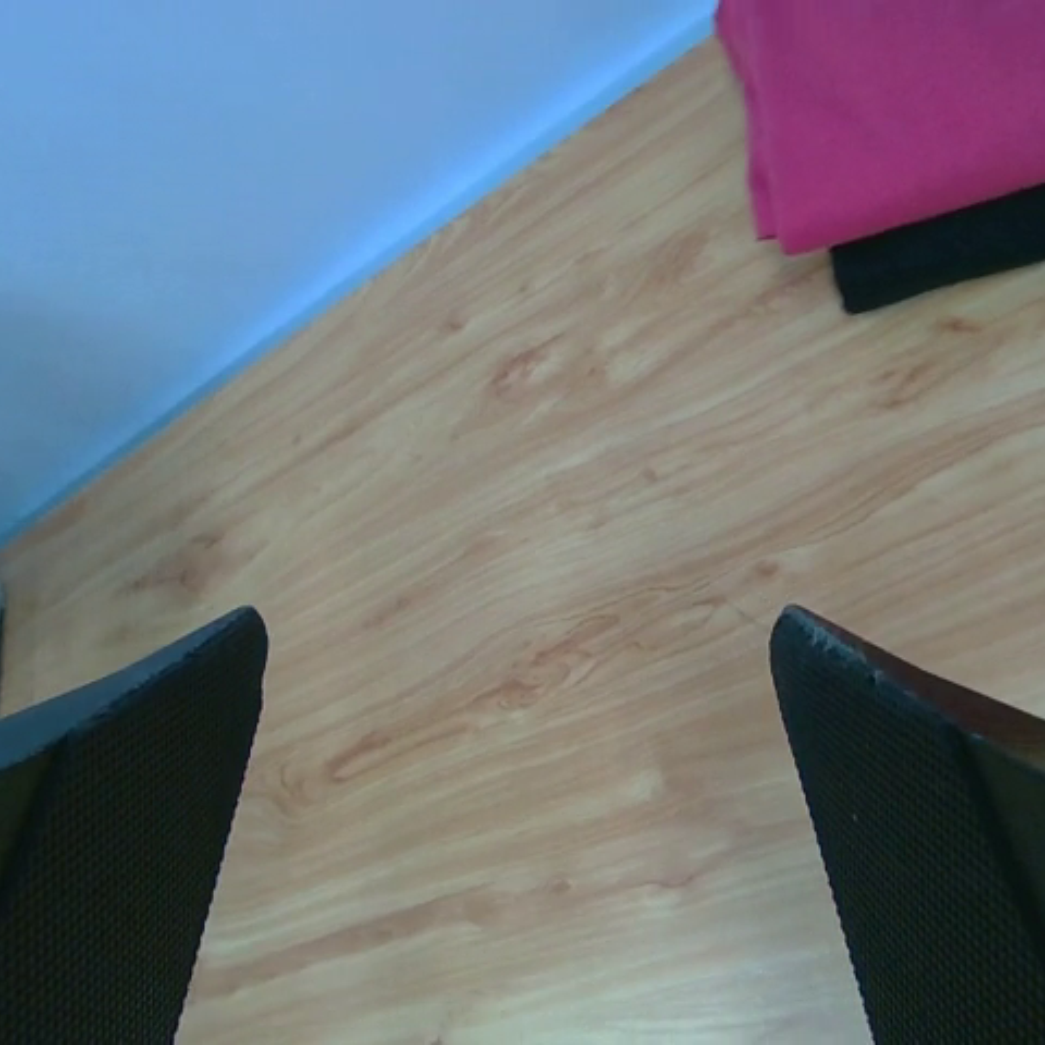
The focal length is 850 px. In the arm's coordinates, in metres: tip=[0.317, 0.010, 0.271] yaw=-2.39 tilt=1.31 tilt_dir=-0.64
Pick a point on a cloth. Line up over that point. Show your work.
Cloth: at (895, 109)
Where the gripper would land: (863, 765)
Offset right in the image: about 0.070 m
Offset up in the image: about 0.244 m
Image right, in the arm's axes = (cos(yaw), sin(yaw)) = (cos(-2.39), sin(-2.39)) = (-0.731, -0.683)
Image up, in the arm's axes = (-sin(yaw), cos(yaw)) = (0.683, -0.731)
Move = offset right * image right + offset up * image up = 0.070 * (-0.731, -0.683) + 0.244 * (0.683, -0.731) = (0.115, -0.226) m
Goal = tip + move = (0.317, 0.010) + (0.115, -0.226) = (0.432, -0.216) m
Length of the move = sqrt(0.115^2 + (-0.226)^2) = 0.254 m
Already lined up (within 0.02 m)? 0.254 >= 0.02, so no
